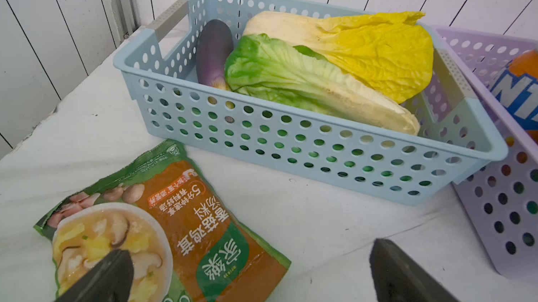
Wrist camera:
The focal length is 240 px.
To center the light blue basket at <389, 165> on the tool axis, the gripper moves 4.5 in to the right and 0.9 in down.
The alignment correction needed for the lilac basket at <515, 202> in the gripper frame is 8.0 in to the right and 1.6 in down.
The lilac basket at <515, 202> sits 8.6 in from the gripper's fingertips.
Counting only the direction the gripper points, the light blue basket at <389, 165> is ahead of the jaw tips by 3.5 in.
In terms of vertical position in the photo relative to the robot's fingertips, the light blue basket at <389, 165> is further up.
